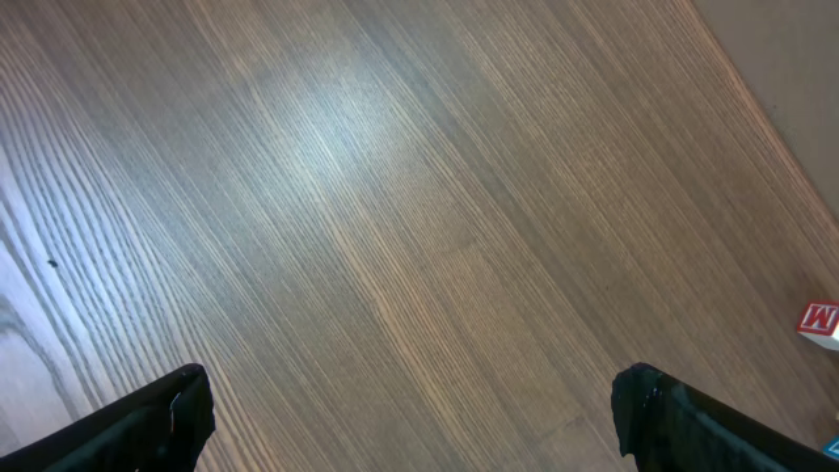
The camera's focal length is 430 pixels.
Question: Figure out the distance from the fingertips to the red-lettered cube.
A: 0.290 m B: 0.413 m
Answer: B

